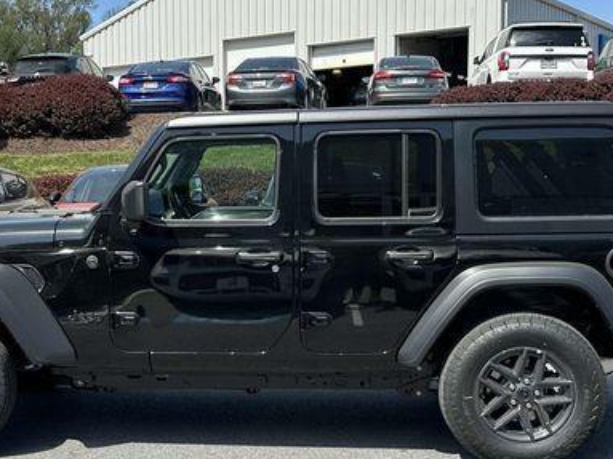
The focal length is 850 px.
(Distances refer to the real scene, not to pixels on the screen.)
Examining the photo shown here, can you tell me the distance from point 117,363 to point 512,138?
8.30ft

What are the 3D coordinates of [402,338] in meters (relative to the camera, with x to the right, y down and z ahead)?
(0.53, 0.60, 4.69)

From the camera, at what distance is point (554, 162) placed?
4.76 metres

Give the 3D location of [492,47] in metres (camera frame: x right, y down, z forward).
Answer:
(4.36, -4.28, 20.71)

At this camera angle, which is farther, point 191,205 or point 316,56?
point 316,56

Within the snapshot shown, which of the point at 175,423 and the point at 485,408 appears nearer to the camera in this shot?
the point at 485,408

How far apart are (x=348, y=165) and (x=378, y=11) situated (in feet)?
85.5

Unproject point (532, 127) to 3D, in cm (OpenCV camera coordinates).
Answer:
(122, -55, 477)

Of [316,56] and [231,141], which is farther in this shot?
[316,56]

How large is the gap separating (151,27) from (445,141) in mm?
31116

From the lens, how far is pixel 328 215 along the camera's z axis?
15.4 feet

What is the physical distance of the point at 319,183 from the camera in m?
4.73

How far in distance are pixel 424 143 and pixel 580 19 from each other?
115ft

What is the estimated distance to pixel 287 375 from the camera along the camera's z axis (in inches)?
187

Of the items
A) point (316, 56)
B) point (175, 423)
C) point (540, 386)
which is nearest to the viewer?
point (540, 386)

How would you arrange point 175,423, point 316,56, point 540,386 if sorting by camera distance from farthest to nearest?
1. point 316,56
2. point 175,423
3. point 540,386

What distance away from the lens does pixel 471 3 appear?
28.0 metres

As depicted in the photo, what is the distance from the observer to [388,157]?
4.75 m

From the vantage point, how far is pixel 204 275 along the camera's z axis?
4675mm

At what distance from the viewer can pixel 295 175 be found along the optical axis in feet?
15.5

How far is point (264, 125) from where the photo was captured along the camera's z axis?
4781mm

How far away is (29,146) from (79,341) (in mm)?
14848

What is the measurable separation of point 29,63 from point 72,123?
14.3ft
